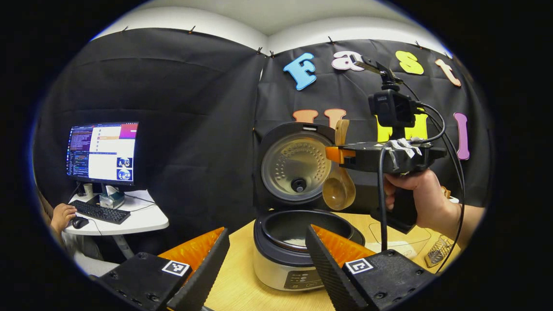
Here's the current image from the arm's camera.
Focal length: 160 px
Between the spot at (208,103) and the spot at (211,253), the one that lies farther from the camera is the spot at (208,103).
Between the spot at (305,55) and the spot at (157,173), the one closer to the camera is the spot at (157,173).
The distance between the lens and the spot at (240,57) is 35.4 inches.
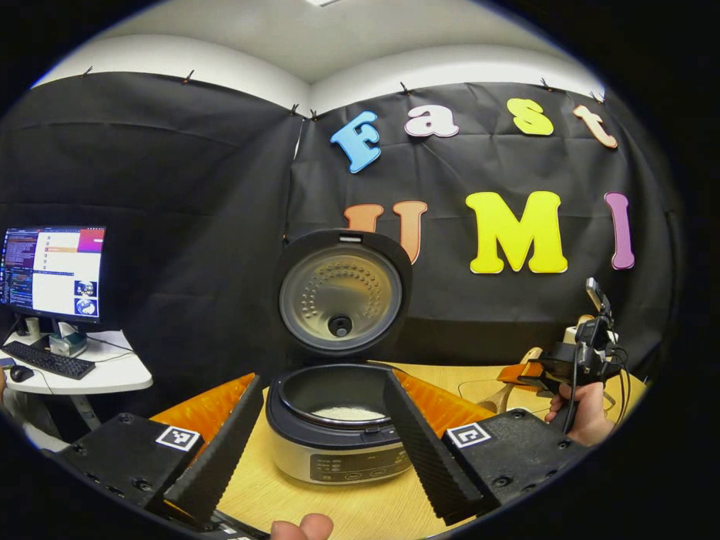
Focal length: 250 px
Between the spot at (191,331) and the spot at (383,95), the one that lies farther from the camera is the spot at (383,95).
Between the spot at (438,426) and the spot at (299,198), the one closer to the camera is the spot at (438,426).
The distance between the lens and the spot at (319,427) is 7.7 inches.
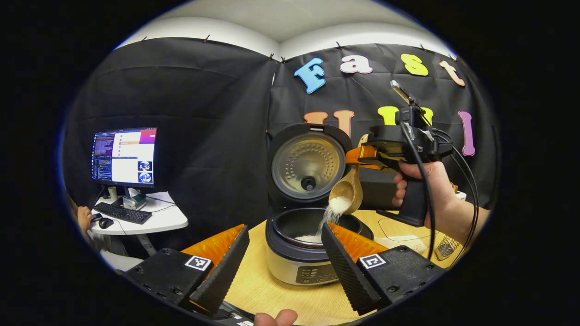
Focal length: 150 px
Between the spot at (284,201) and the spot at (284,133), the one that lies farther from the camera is the spot at (284,201).
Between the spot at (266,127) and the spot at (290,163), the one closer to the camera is the spot at (290,163).
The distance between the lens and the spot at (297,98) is 36.4 inches.
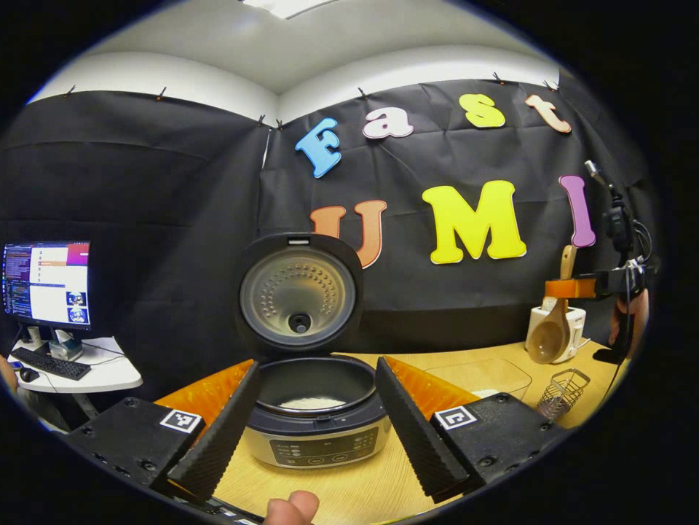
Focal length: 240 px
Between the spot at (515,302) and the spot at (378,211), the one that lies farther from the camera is the spot at (378,211).
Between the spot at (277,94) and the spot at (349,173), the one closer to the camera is the spot at (349,173).
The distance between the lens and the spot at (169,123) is 23.1 inches.
